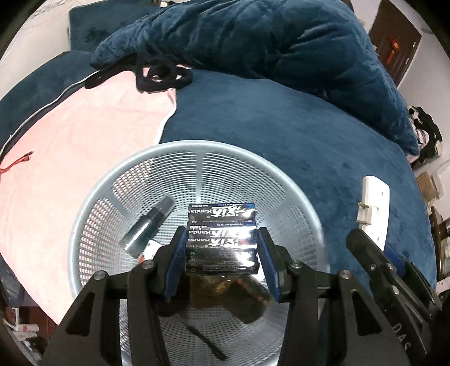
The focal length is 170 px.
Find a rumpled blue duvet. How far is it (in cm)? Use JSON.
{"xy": [253, 42], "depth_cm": 39.0}
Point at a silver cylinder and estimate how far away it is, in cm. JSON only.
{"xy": [147, 226], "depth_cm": 18.6}
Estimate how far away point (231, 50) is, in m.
0.420
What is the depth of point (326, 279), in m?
0.067
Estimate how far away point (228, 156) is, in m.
0.201
